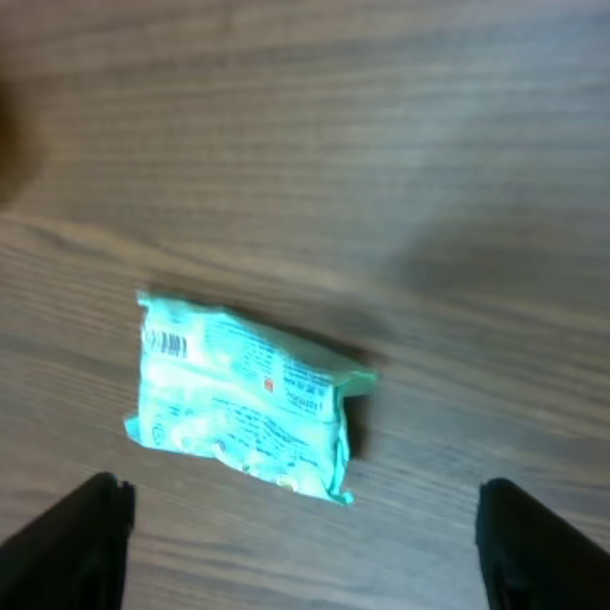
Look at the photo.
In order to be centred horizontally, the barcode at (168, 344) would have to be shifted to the right.
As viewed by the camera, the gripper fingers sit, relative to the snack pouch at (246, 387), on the right.
